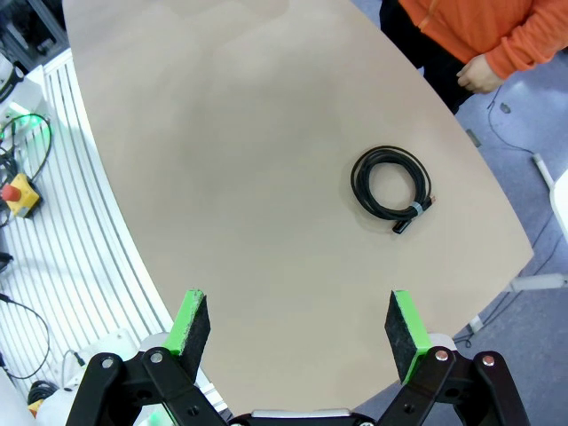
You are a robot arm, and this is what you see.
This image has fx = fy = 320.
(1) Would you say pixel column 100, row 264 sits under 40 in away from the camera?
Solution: yes
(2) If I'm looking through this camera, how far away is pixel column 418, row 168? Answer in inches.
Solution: Its depth is about 19.3 in.
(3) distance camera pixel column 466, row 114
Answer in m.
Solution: Depth: 1.559 m.
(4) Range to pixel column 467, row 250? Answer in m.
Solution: About 0.483 m from the camera.
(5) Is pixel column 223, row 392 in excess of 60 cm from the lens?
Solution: no
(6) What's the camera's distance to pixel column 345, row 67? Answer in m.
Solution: Around 0.546 m.
